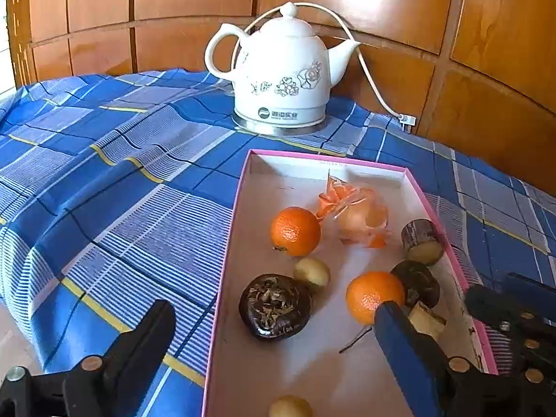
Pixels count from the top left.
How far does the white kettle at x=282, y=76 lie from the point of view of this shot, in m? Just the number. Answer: 0.359
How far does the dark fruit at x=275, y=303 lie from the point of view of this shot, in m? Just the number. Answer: 0.177
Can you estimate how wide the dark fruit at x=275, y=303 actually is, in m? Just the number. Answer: 0.046
